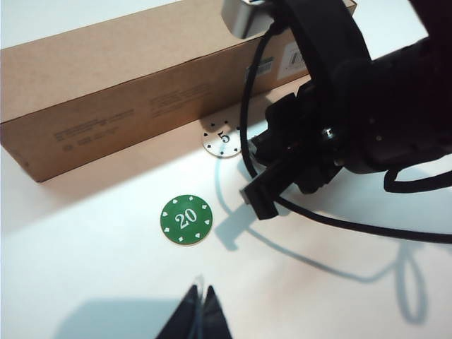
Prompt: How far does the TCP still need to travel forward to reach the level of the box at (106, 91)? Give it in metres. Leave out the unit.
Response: 0.142

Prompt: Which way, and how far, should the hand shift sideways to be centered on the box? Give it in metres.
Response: 0.073 left

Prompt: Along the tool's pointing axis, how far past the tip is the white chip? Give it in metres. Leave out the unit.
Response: 0.191

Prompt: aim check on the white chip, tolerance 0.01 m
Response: no

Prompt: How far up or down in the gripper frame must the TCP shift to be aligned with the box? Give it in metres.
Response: 0.023 up

